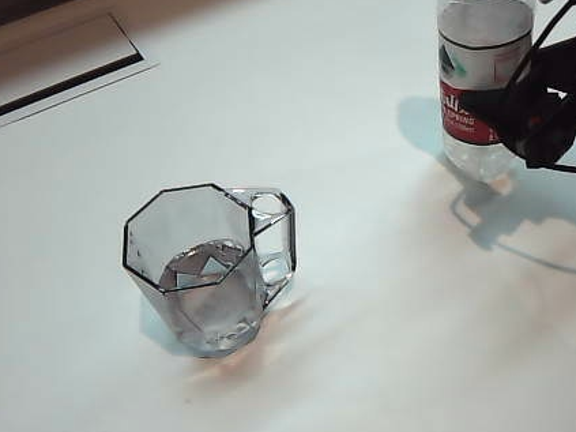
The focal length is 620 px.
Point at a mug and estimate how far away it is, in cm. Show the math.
Position in the image: (209, 251)
Opposite edges: (209, 184), (209, 356)
Size in pixels = 356 - 184 = 172 px
True size ≈ 12.3 cm
Depth = focal length * true size / size in pixels = 620 * 12.3 / 172 = 44.3 cm
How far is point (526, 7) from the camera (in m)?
0.404
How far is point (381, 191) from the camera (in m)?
0.526
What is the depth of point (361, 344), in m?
0.445
